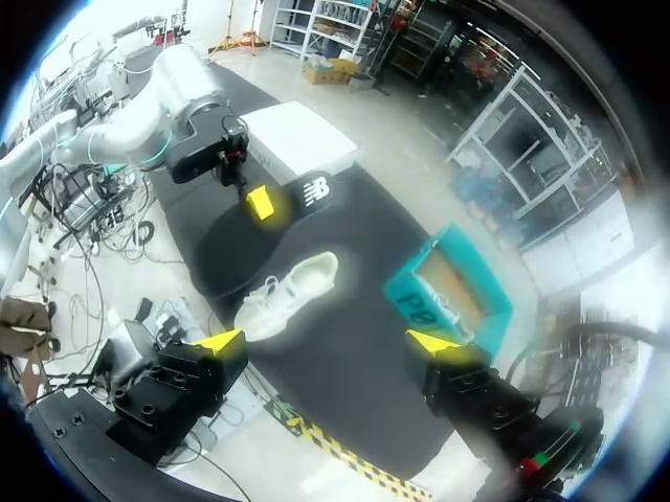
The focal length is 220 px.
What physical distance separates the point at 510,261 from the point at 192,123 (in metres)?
3.06

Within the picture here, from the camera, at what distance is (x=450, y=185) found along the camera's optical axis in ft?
7.17

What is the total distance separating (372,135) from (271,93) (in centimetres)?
142.3

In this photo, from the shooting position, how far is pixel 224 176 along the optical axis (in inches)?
10.96

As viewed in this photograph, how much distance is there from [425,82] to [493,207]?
3978mm

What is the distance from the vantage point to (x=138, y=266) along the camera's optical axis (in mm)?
1095

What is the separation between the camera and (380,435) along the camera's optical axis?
17.77 inches

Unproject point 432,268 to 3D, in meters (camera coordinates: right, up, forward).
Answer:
(0.357, -0.051, 0.695)

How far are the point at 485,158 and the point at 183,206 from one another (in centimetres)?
302.6

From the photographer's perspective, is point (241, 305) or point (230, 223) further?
point (241, 305)

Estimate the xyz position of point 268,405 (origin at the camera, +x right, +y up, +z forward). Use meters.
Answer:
(-0.339, -0.863, 1.007)

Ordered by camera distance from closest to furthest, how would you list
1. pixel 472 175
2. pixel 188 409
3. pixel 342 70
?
pixel 188 409 → pixel 472 175 → pixel 342 70

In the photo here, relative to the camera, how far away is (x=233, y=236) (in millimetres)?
259

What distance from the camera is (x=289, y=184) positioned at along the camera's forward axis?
0.994ft

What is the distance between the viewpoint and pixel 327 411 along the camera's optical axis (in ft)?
1.50

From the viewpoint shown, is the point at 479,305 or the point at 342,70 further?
the point at 342,70

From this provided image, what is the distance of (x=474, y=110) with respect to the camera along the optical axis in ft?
10.25

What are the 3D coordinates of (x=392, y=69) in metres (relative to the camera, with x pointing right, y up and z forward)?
(1.593, 4.594, 3.917)

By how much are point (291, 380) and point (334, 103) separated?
117.88 inches

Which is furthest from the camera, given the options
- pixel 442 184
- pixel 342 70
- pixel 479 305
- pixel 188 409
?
pixel 342 70

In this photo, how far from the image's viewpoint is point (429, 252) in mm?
718

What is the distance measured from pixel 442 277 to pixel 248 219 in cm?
66.6
